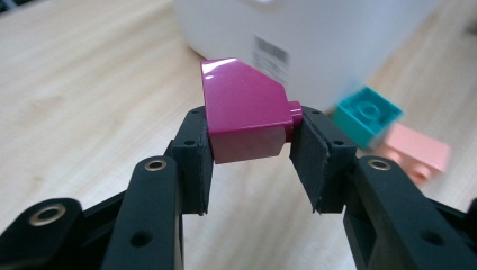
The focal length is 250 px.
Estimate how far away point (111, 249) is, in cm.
4.8
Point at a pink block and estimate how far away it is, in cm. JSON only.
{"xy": [420, 155], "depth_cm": 13.7}
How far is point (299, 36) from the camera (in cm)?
12.7
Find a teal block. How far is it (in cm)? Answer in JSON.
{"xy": [367, 115], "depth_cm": 17.5}
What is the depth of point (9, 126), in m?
0.195
